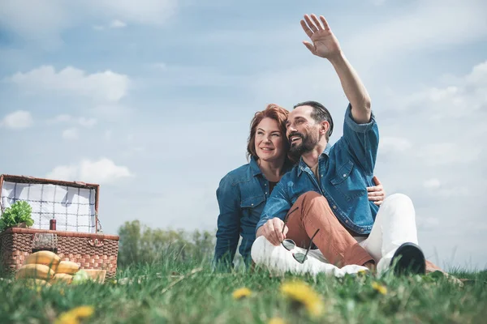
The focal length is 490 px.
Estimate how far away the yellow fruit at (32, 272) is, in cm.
283.0
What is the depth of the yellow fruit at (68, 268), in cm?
295.1
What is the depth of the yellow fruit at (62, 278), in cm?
280.7
